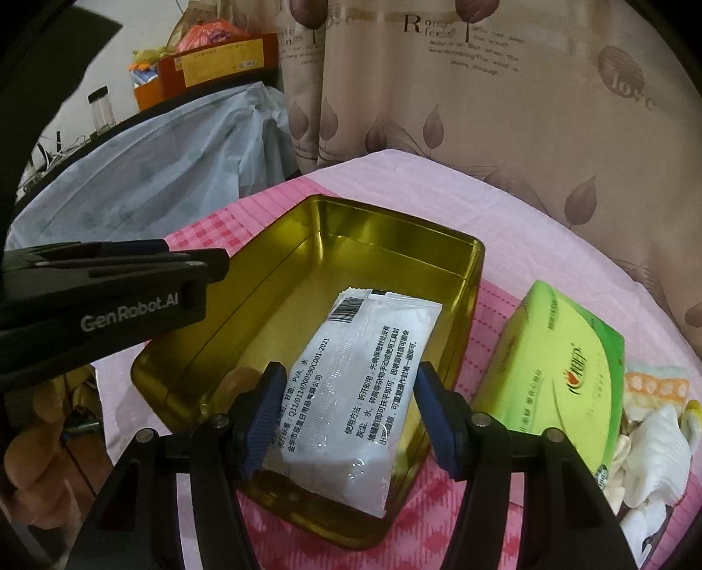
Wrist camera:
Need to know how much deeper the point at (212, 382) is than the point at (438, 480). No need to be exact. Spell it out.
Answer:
Forty-six millimetres
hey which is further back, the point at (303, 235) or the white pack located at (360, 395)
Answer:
The point at (303, 235)
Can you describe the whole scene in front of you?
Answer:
A shiny gold tray sits on a table covered with pink cloth, with a white packet held between the gripper's jaws above it. A green box and some white cloth items are to the right. Behind the table are a beige curtain with a leaf pattern and a surface draped in pale plastic, with an orange-red box nearby.
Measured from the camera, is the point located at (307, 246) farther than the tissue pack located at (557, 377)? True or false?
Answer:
True
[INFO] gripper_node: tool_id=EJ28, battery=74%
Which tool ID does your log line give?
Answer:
The tool ID is EJ28.
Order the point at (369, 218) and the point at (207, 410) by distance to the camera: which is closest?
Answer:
The point at (207, 410)
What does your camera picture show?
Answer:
A gripper is positioned around a white printed packet over a gold tray on a table with a pink cloth.
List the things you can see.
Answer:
Gold tray, white packet, green box, white cloth items, pink tablecloth, curtain, gripper, hand
